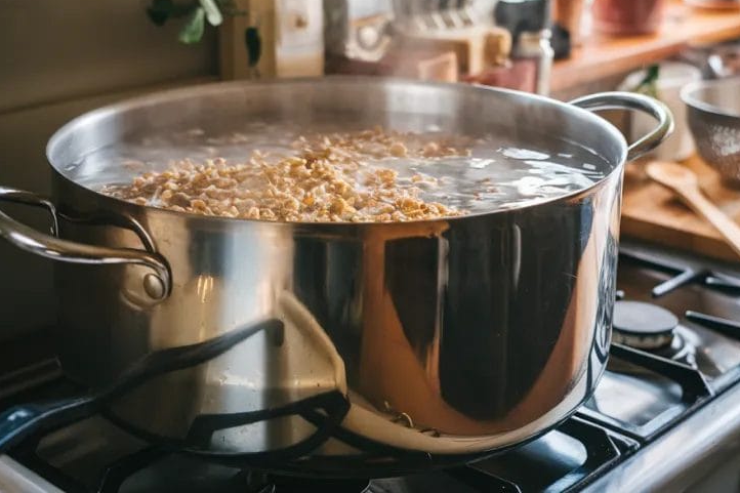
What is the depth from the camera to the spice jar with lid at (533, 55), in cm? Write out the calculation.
Edge pixels: (545, 29), (545, 96)
True size across the line of sight ≈ 10.4 cm
Size in the image = 96 − 29 = 67 px
Focal length ≈ 1140 px
Depth = focal length × true size ÷ size in the image = 1140 × 10.4 ÷ 67 = 177.0 cm
